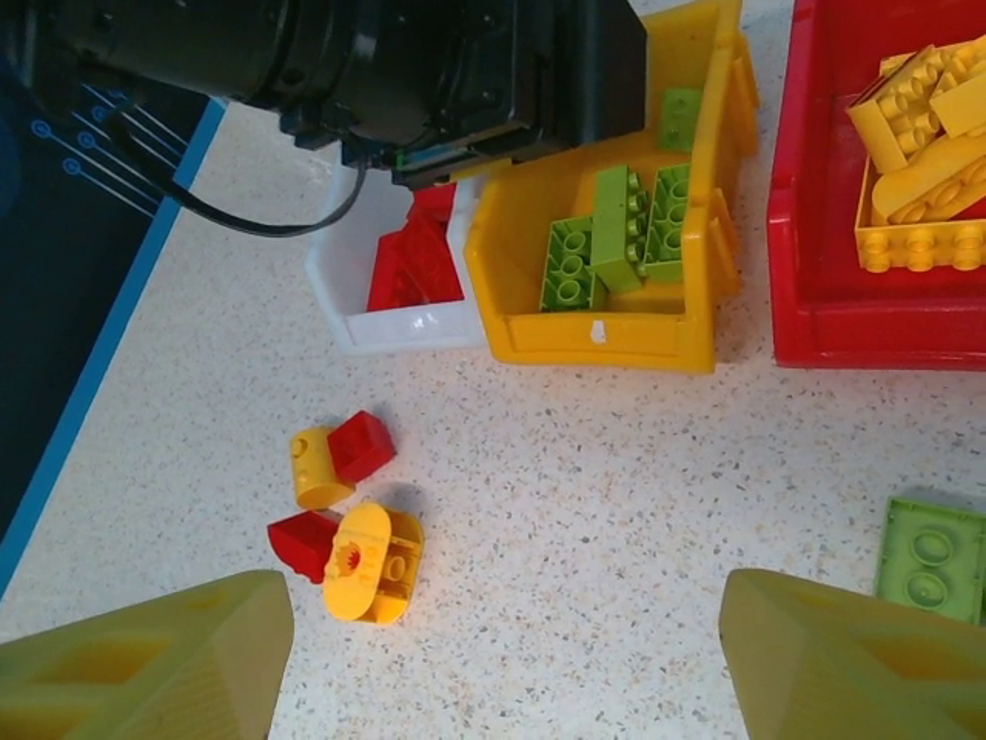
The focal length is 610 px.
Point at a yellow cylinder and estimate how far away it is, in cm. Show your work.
Pixel: (319, 466)
Edge pixels: (302, 431), (328, 508)
Apparent size = √((328 − 302)² + (508 − 431)²) = 81 px
Real size ≈ 5.3 cm
Distance = focal length × real size / apparent size = 610 × 5.3 / 81 = 39.9 cm
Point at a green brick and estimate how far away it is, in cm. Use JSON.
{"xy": [929, 551], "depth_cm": 22.3}
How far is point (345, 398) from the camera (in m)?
0.43
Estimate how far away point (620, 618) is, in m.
0.28
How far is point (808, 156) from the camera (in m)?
0.25
